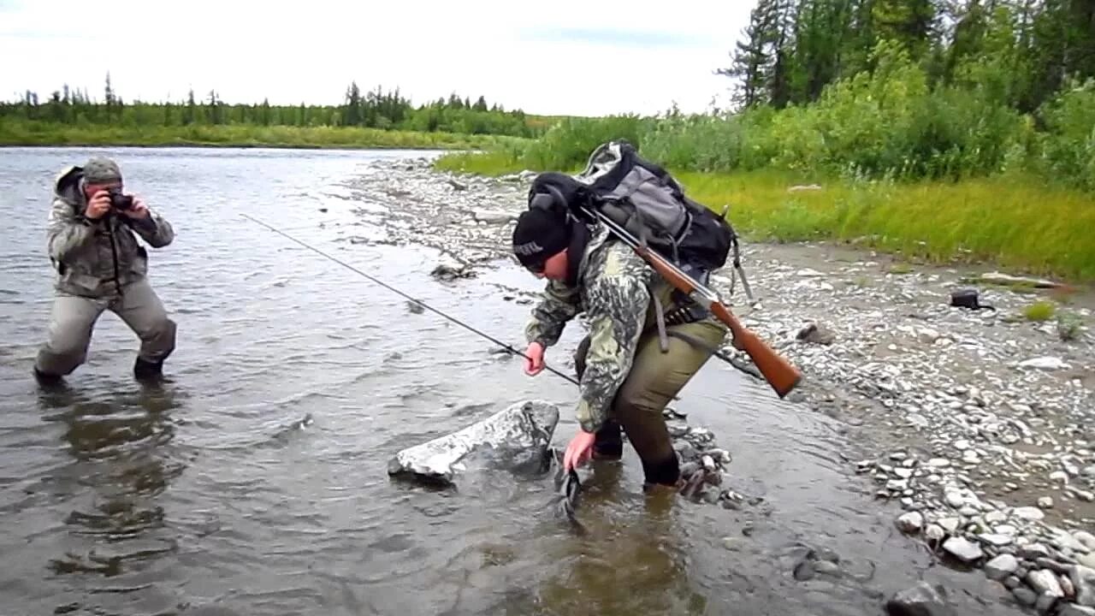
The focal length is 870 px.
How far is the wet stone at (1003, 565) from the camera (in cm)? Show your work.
Edge pixels: (988, 576), (1017, 558)
Real size ≈ 16.9 cm
Apparent size = sqrt((1017 - 988)^2 + (576 - 558)^2) = 34 px
Distance from the camera = focal length * real size / apparent size = 870 * 16.9 / 34 = 432.4 cm
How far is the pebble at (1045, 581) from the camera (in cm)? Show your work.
Edge pixels: (1027, 573), (1064, 595)
Real size ≈ 20.3 cm
Apparent size = sqrt((1064 - 1027)^2 + (595 - 573)^2) = 43 px
Distance from the camera = focal length * real size / apparent size = 870 * 20.3 / 43 = 410.7 cm
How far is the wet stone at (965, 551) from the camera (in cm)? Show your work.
Edge pixels: (943, 541), (983, 557)
Real size ≈ 21.6 cm
Apparent size = sqrt((983 - 943)^2 + (557 - 541)^2) = 43 px
Distance from the camera = focal length * real size / apparent size = 870 * 21.6 / 43 = 437.0 cm
